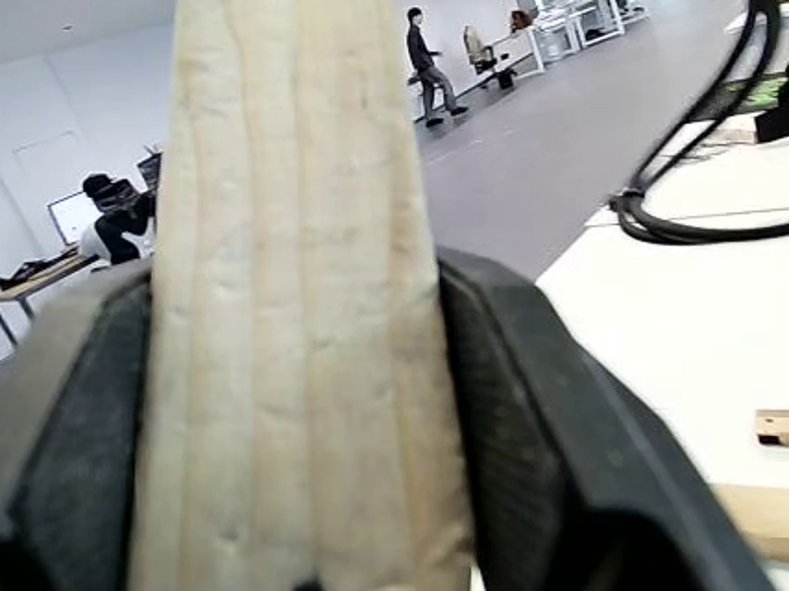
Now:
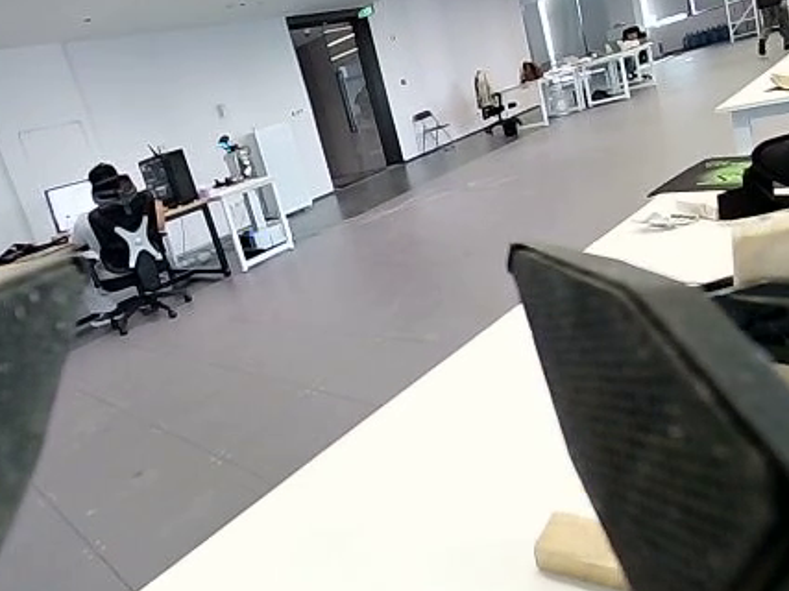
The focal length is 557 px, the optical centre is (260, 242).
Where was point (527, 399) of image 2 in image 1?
hidden
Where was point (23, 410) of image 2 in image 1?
on the gripper
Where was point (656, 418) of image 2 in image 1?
on the gripper
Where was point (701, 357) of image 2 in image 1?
on the gripper
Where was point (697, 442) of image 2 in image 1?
on the gripper
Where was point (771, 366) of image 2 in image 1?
on the gripper
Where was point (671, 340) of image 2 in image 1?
on the gripper
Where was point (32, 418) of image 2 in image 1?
on the gripper
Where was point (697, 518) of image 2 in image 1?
on the gripper
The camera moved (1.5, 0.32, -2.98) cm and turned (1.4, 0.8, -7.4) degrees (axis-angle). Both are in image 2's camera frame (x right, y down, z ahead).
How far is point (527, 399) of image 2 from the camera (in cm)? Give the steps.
In image 1: hidden, so can't triangulate
Depth by eye: about 52.5 cm
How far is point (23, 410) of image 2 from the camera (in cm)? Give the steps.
In image 1: it moves with the camera, so can't triangulate
Depth by eye: about 7.5 cm
